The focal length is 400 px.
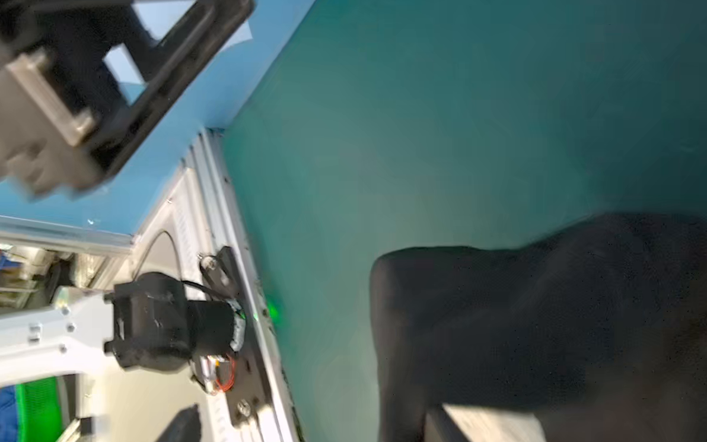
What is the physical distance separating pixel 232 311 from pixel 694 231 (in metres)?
0.411

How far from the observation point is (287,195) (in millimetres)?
469

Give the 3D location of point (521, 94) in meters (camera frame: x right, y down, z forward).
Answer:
(0.123, -0.090, 0.318)

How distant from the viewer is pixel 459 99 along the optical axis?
34.9 cm

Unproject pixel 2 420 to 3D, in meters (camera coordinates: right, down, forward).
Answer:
(-0.908, 0.484, 0.926)

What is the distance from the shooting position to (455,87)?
0.354 metres

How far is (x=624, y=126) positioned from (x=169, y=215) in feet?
2.030

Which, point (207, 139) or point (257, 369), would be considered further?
point (207, 139)

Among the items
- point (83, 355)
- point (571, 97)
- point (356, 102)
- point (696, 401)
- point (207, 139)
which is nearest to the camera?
point (696, 401)

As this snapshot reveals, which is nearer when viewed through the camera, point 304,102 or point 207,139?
point 304,102

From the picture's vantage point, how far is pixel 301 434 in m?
0.405

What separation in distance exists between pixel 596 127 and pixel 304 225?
272mm

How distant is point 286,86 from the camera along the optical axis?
1.666 feet

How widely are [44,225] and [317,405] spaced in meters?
0.596

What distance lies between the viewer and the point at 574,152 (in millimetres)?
289

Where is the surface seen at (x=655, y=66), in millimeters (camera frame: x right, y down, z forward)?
(183, -90, 270)

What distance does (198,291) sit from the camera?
1.749 feet

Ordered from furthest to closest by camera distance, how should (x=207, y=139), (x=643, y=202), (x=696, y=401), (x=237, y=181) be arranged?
(x=207, y=139) → (x=237, y=181) → (x=643, y=202) → (x=696, y=401)

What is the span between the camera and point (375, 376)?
13.95 inches

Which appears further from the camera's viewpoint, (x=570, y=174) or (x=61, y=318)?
(x=61, y=318)

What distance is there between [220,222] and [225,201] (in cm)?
2.9

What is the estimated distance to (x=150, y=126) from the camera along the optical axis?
0.120 meters

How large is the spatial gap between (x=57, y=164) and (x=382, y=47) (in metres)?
0.355
